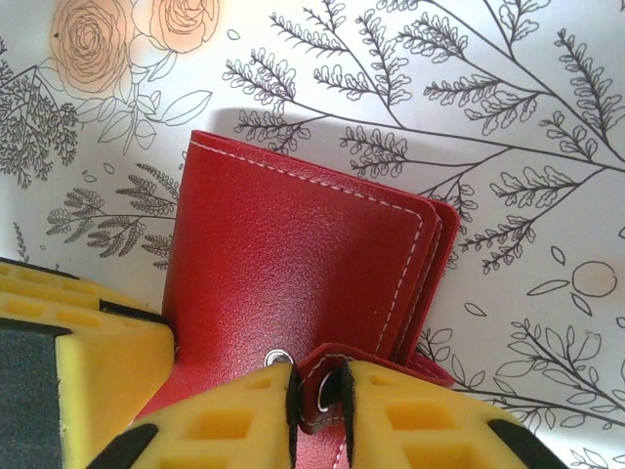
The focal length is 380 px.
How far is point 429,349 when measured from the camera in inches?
4.13

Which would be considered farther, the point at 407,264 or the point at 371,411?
the point at 407,264

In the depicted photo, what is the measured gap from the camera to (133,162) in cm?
13.3

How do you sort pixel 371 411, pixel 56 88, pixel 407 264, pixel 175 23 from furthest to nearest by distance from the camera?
pixel 56 88, pixel 175 23, pixel 407 264, pixel 371 411

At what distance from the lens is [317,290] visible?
0.097 m

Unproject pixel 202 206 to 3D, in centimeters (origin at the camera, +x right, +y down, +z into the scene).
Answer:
(-3.2, -0.8, 10.9)

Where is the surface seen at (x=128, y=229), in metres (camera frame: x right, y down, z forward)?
(-0.068, -0.002, 0.137)

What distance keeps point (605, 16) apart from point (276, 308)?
0.103 metres

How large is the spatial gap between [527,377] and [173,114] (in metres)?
0.130

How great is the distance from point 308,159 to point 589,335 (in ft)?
0.279

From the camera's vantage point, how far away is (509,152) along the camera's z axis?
0.307ft

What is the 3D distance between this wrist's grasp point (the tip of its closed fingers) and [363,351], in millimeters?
13

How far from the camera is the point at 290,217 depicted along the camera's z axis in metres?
0.098

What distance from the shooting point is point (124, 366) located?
0.096 meters

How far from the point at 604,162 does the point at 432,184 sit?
1.51 inches

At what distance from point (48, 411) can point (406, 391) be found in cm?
7.6

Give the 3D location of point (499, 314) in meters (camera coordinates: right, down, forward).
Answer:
(0.048, 0.021, 0.098)

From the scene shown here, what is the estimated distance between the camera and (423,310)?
0.094 metres

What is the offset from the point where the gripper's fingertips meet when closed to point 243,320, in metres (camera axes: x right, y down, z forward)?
(-0.021, -0.011, 0.015)

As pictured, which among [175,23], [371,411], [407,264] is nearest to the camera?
[371,411]

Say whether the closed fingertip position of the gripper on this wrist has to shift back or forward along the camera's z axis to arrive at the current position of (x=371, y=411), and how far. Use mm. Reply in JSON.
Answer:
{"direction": "back", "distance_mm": 27}

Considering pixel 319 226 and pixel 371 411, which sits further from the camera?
pixel 319 226

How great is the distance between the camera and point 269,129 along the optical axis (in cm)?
11.5

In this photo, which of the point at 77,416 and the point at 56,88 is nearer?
the point at 77,416

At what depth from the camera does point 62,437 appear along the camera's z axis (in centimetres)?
8.3

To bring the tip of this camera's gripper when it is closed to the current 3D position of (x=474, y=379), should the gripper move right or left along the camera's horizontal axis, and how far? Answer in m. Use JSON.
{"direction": "right", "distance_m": 0.041}

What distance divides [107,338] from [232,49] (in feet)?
0.291
